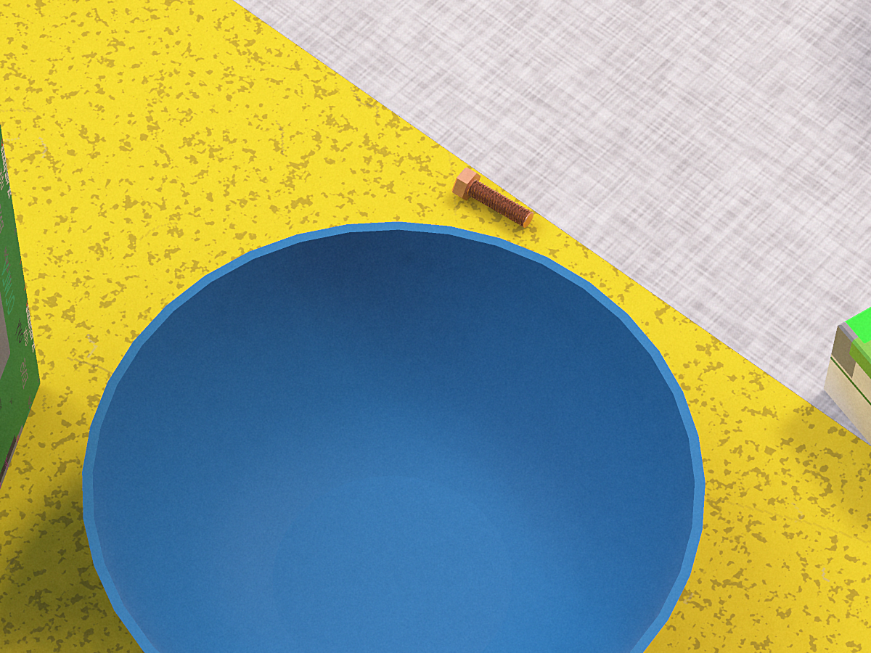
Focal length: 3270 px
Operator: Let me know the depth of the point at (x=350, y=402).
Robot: roughly 100.4 cm
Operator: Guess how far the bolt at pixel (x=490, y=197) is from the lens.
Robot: roughly 105.6 cm
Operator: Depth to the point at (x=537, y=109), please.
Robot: roughly 108.4 cm
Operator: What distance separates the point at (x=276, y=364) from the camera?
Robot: roughly 99.4 cm
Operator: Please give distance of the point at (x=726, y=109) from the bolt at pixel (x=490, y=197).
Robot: roughly 9.0 cm
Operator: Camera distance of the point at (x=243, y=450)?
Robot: roughly 99.2 cm
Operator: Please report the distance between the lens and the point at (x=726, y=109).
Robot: roughly 108.5 cm
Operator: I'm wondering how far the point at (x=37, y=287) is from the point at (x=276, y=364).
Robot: roughly 9.5 cm
